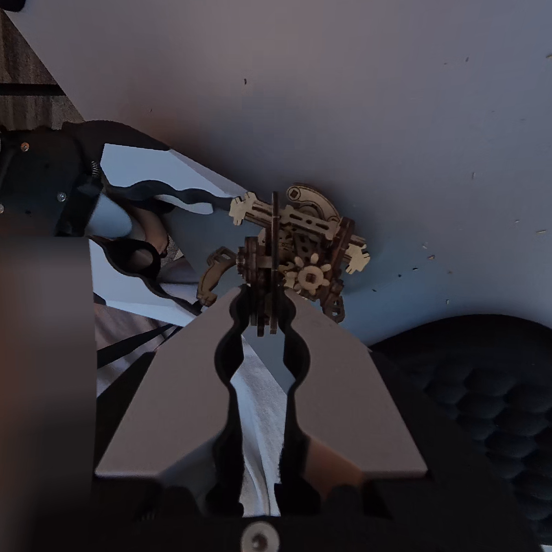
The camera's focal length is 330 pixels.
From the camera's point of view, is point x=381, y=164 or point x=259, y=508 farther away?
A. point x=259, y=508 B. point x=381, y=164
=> A
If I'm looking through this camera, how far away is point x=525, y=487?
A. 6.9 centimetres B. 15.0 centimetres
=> B
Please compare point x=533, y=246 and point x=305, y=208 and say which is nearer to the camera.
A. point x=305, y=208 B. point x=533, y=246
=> B
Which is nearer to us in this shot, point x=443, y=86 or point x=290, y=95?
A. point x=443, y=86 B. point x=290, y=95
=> A
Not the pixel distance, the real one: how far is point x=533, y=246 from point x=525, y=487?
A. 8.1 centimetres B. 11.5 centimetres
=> B
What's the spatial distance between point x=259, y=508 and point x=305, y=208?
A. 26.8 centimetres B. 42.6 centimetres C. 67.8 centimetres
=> A
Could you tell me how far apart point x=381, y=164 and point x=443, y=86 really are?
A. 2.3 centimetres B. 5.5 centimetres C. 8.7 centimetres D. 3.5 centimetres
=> D
